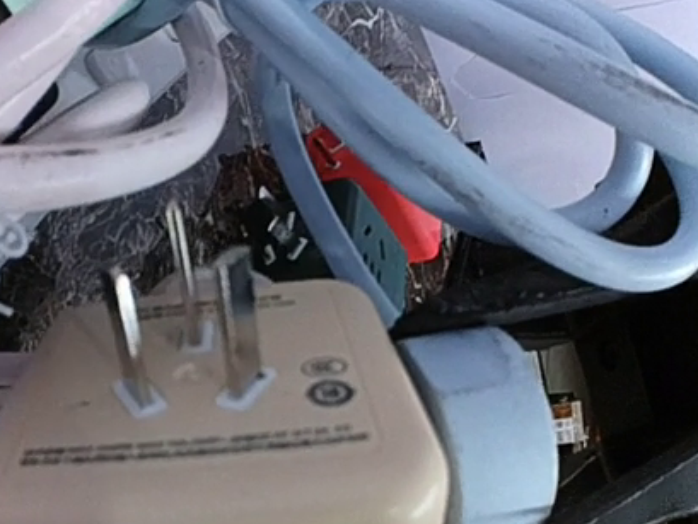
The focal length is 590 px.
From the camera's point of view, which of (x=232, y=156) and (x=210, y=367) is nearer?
(x=210, y=367)

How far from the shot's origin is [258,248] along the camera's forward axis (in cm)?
23.3

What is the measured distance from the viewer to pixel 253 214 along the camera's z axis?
234mm

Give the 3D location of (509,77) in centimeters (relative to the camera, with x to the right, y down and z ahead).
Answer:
(19.8, -22.3, 67.5)

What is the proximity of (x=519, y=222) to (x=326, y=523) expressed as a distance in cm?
5.1

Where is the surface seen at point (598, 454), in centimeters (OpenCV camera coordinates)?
(6.6, 4.7, 13.7)

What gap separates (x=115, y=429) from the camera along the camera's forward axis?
0.193 ft

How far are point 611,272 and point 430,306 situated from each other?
0.096 feet

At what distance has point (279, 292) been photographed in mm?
90

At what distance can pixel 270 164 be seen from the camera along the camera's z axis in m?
0.282

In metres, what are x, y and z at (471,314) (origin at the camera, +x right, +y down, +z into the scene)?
(0.019, 0.008, 0.090)

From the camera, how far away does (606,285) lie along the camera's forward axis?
88 millimetres

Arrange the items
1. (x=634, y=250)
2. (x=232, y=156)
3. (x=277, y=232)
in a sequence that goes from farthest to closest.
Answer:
(x=232, y=156)
(x=277, y=232)
(x=634, y=250)

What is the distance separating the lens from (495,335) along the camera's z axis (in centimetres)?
8.7

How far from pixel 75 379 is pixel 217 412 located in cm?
2.1

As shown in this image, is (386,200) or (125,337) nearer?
(125,337)

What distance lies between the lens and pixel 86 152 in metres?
0.061

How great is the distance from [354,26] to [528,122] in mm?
357

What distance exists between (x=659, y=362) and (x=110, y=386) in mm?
131

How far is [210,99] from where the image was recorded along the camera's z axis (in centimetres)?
8.5

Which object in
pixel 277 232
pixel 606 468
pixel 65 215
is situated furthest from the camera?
pixel 277 232

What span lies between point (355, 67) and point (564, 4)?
0.130ft

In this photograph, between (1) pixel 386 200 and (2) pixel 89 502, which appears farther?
(1) pixel 386 200
